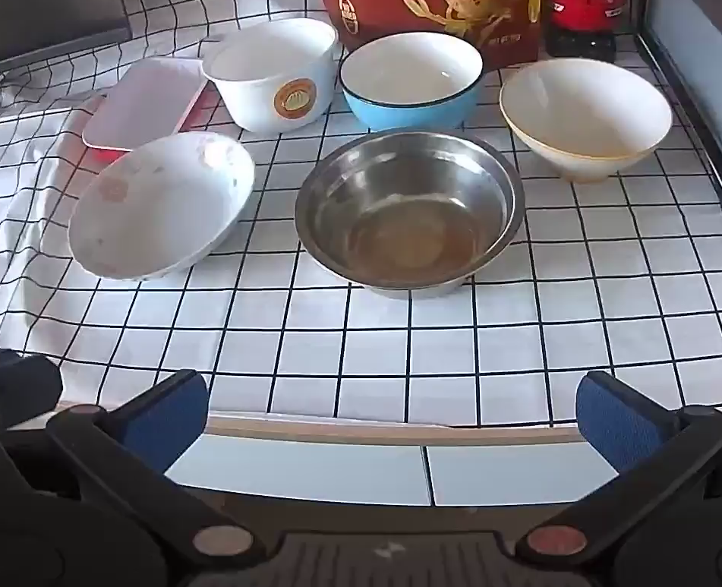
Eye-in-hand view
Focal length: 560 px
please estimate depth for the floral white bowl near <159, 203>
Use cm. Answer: 53.8 centimetres.
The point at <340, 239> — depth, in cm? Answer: Somewhere near 45.6 centimetres.
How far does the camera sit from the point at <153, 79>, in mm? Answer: Roughly 646 millimetres.
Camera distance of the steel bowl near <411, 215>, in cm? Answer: Close to 47.3 centimetres.
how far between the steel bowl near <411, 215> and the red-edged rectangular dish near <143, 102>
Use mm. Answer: Somewhere around 375 millimetres.
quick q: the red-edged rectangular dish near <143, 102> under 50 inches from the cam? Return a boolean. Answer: True
